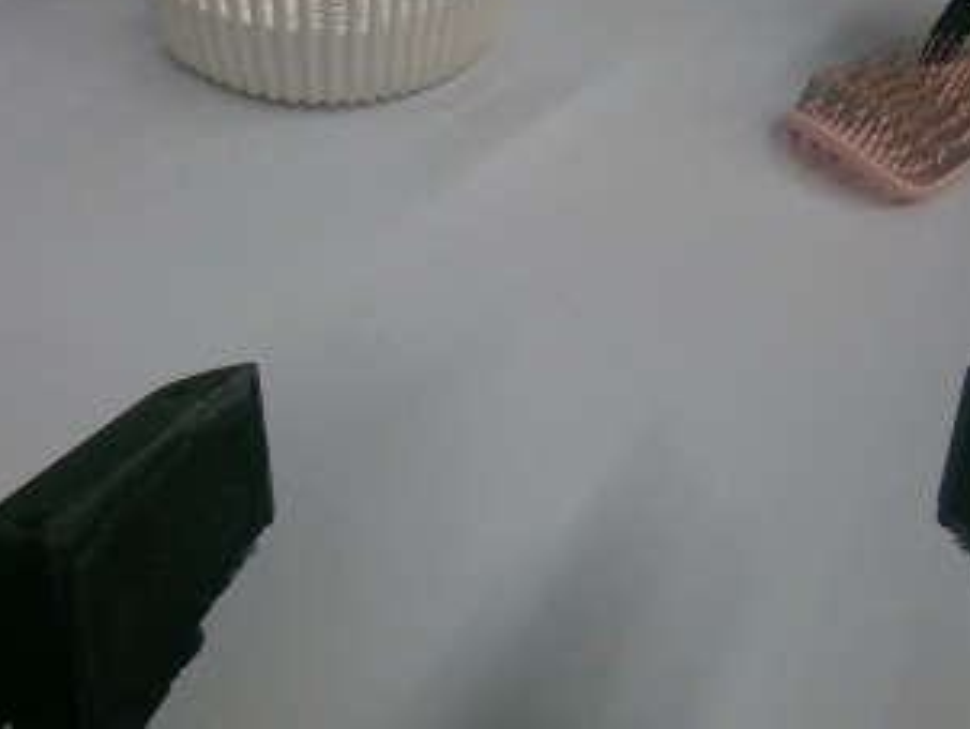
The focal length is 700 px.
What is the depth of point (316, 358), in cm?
19.5
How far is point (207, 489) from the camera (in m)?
0.075
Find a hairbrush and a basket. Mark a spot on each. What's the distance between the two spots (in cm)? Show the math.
Hairbrush: at (904, 110), depth ≈ 31.2 cm
Basket: at (319, 33), depth ≈ 24.1 cm
Offset across the image ≈ 24.0 cm
Depth offset = 31.2 - 24.1 = 7.1 cm
Straight-line distance = sqrt(offset across the image^2 + depth offset^2) = sqrt(24.0^2 + 7.1^2) = 25.0 cm
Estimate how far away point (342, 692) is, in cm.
14.2
